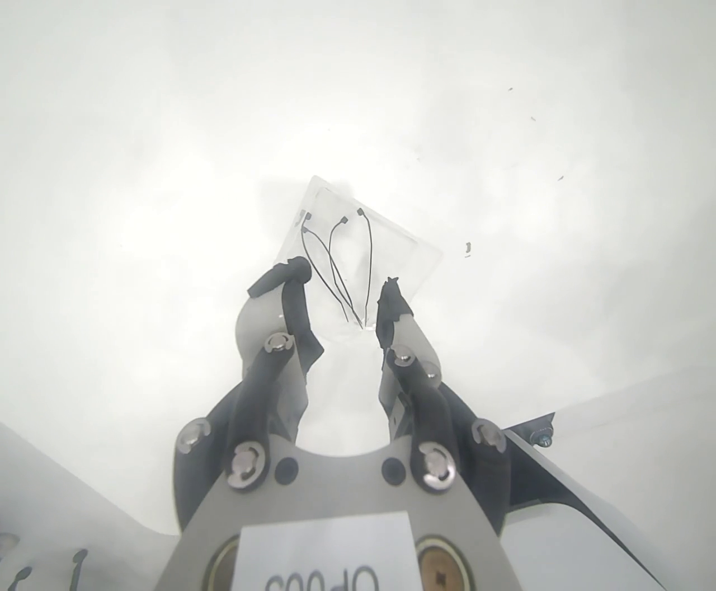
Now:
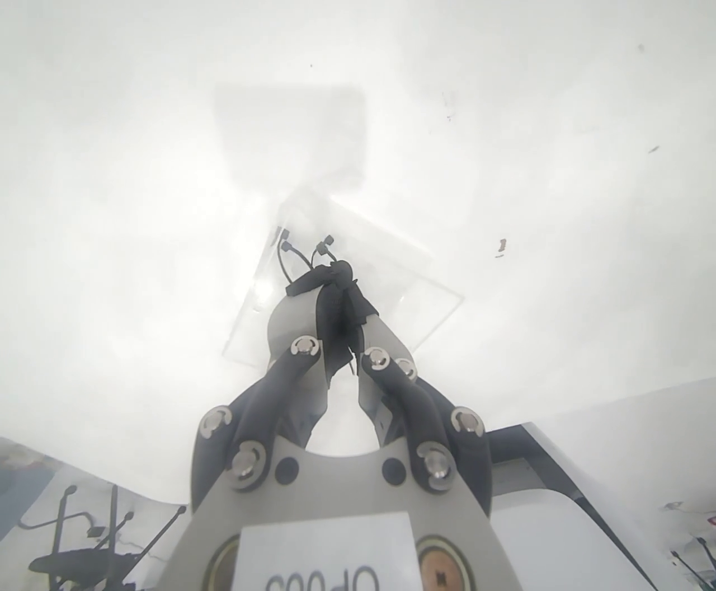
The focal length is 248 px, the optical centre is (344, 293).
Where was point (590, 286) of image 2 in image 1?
[543, 281]
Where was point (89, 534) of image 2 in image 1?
out of view
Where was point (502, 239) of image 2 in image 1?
[467, 242]
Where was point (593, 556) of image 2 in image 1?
[605, 564]
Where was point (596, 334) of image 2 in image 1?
[560, 326]
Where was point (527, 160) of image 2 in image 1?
[475, 186]
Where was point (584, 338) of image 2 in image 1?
[551, 330]
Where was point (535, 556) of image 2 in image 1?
[547, 570]
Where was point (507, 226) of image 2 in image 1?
[469, 233]
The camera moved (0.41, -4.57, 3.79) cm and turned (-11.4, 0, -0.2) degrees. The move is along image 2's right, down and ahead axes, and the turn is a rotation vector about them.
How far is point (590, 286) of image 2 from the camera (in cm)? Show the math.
Same point in image 1: (543, 281)
Lens distortion: small
Corrected for the turn = (543, 281) rotated by (11.4, 0, 0.2) degrees = (549, 231)
Shift in y = 231 - 286 = -55 px
Pixels from centre = 231 - 293 = -62 px
Depth = (focal length * move down - pixels from centre * move ahead) / shift = (248 * (-4.57) - (-62) * 3.79) / (-55) = (-1133.36 - (-234.98)) / (-55) = -898.38 / (-55) = 16.3 cm
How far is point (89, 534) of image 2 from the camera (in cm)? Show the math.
Same point in image 1: out of view, so can't triangulate
Estimated depth ~ 214.6 cm
